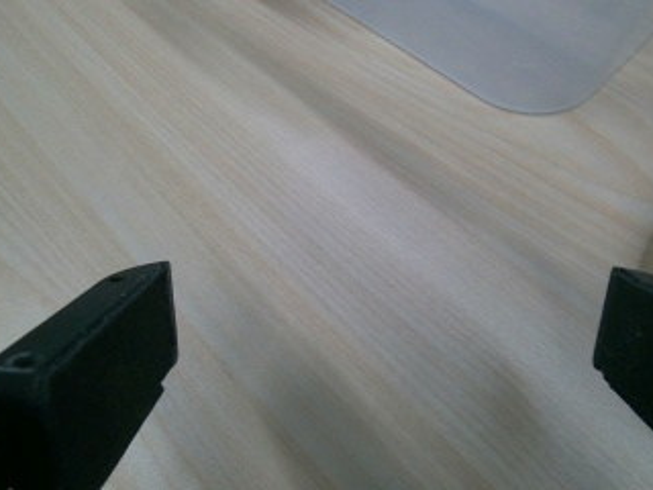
viewer distance to the surface at (207, 262) (centimeters): 14
viewer distance to the surface at (109, 350) (centimeters): 7
the surface at (566, 135) to the surface at (374, 348) straight line (centimeters): 10
viewer distance to the surface at (282, 47) (centimeters): 18
camera-nearest of the surface at (627, 354) and the surface at (566, 135): surface at (627, 354)
farther from lens, the surface at (374, 348) or the surface at (643, 331): surface at (374, 348)
Distance (the surface at (207, 262), the surface at (282, 47)) (centimeters): 10
